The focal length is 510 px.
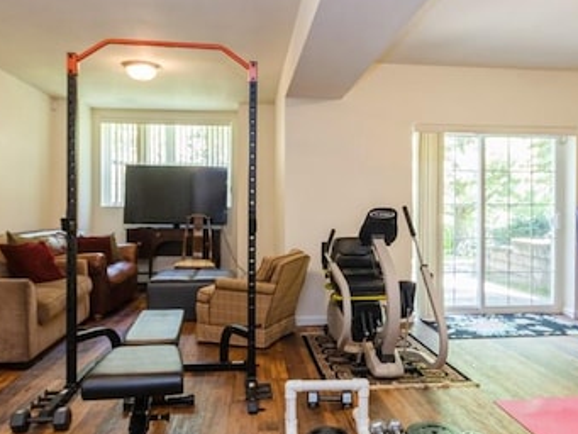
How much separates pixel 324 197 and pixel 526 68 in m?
2.48

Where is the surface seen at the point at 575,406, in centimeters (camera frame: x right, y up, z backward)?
(174, -115, -306)

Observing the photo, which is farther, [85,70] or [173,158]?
[173,158]

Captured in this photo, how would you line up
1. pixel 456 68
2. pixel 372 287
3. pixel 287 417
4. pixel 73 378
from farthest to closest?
pixel 456 68, pixel 372 287, pixel 73 378, pixel 287 417

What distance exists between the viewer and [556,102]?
518 centimetres

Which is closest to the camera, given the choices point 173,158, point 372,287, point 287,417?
point 287,417

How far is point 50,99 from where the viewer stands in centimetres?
666

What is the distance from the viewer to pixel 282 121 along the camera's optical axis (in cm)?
522

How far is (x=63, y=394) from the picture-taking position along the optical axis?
2.95m

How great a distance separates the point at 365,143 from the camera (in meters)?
4.99

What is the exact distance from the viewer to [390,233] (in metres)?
3.80

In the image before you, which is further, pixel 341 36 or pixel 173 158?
pixel 173 158

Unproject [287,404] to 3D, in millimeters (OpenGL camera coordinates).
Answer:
(-6, -924, -2518)

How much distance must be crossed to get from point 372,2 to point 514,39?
2233 mm

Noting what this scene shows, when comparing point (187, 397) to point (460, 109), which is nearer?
point (187, 397)

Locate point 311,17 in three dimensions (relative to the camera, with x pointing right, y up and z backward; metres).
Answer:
(0.13, 1.16, -2.93)

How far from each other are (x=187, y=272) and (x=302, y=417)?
3068mm

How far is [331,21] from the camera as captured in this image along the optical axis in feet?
9.42

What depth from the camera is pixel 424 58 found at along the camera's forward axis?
4825mm

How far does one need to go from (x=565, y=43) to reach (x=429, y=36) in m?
1.23

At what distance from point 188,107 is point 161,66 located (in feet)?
6.43

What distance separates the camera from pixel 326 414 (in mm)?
2900

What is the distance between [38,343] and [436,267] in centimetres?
380
